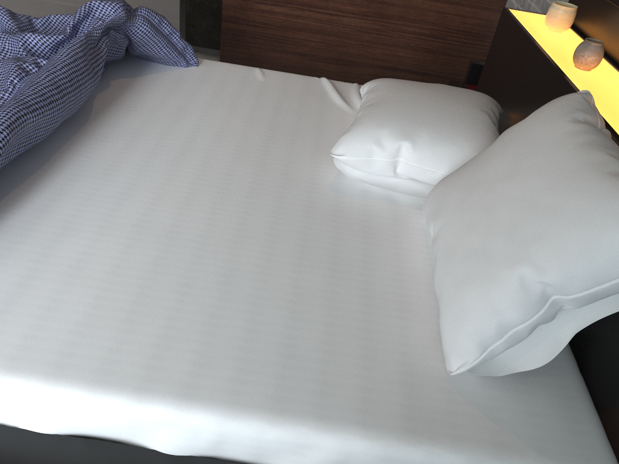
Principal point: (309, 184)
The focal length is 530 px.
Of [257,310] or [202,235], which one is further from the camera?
[202,235]

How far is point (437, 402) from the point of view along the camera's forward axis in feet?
2.93

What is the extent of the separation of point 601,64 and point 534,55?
0.59 feet

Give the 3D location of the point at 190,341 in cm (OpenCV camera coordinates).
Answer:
(-21, 27, 93)

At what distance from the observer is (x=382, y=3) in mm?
2886

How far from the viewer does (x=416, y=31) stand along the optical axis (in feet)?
9.68

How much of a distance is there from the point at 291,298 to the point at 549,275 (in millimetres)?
468

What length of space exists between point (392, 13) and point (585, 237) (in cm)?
232

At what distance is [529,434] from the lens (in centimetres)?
87

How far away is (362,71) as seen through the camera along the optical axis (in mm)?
3100

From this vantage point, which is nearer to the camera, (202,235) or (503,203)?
(503,203)

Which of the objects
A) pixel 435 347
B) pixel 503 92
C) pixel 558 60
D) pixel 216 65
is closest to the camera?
pixel 435 347

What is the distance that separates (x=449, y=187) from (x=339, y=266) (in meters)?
0.29

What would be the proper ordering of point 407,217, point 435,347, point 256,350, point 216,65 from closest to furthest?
point 256,350
point 435,347
point 407,217
point 216,65

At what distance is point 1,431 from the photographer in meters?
0.86

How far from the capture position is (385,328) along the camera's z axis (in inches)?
40.0

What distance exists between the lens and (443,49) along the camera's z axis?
2994mm

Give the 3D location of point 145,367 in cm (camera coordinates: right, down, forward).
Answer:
(-27, 30, 87)

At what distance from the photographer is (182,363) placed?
2.91ft

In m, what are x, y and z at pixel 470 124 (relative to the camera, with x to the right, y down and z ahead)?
(0.42, -0.16, 1.40)

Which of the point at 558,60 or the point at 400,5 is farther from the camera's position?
the point at 400,5

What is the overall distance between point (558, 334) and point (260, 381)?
20.1 inches

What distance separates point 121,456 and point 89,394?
12 cm
